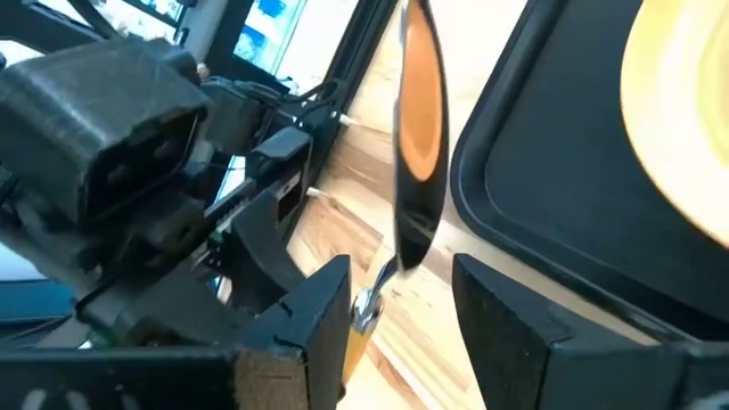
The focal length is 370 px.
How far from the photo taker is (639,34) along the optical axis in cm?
20.8

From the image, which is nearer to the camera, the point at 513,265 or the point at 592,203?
the point at 592,203

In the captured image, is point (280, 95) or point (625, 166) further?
point (280, 95)

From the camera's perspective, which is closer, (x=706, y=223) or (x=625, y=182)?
(x=706, y=223)

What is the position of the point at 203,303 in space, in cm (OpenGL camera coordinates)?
(-6.0, -3.5, -13.1)

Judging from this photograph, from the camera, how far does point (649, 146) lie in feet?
0.621

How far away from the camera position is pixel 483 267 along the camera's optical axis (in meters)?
0.096

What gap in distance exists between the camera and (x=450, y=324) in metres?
0.291

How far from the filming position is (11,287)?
2.269 metres

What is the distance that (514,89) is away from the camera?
299 millimetres

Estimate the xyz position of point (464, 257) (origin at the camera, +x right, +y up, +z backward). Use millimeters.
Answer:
(26, -14, -104)

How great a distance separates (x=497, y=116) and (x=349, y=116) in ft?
0.810

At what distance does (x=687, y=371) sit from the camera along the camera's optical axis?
3.7 cm

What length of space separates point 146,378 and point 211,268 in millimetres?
142

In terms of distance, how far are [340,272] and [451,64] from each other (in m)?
0.340

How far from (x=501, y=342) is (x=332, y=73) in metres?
0.518

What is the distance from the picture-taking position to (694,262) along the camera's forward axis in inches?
7.37
